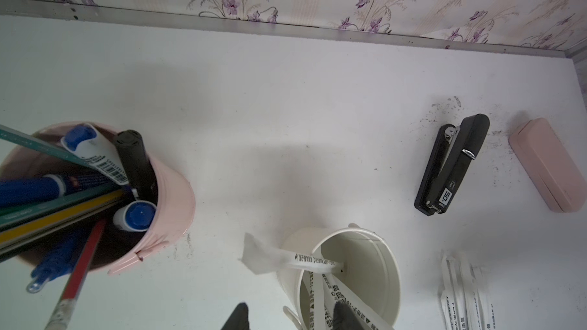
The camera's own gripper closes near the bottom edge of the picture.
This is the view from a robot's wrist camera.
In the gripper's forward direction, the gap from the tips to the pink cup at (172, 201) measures 9.3 cm.
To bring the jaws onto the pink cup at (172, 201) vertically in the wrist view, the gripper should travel 0.1 cm up.
